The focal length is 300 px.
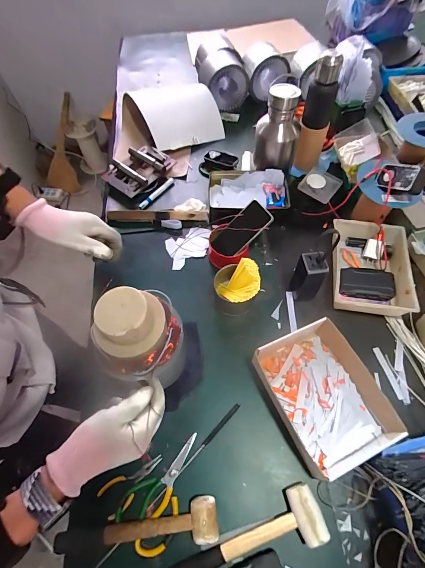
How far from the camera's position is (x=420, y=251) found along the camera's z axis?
2.357 ft

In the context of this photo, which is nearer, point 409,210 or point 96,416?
point 96,416

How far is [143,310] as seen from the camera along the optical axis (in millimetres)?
441

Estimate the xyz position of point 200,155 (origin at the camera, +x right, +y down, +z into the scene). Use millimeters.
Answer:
(-42, -427, 994)

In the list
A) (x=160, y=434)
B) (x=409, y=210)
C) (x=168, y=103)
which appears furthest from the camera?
(x=168, y=103)

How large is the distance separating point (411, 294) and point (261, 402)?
41.7cm

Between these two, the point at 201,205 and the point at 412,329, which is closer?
the point at 412,329

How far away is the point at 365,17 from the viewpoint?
3.721 feet

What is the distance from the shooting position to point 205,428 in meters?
0.593

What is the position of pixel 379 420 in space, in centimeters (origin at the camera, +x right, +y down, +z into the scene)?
(32.3, 26.4, 57.5)

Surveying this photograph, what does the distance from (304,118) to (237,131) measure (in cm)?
32.6

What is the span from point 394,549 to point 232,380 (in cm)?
37.1

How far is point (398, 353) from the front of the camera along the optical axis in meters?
0.656

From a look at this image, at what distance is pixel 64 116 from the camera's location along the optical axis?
6.608ft

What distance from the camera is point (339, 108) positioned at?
0.950 m

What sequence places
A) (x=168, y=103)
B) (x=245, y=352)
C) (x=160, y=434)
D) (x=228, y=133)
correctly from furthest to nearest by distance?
(x=228, y=133) > (x=168, y=103) > (x=245, y=352) > (x=160, y=434)

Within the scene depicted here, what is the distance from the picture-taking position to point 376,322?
692 millimetres

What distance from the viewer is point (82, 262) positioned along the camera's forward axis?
1720 mm

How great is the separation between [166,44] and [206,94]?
1.803ft

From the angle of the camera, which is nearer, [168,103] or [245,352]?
[245,352]

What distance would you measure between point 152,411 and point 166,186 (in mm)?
718

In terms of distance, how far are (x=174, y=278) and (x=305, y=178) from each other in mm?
482

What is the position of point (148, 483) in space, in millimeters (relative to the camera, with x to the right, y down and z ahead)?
(-116, 362, 540)
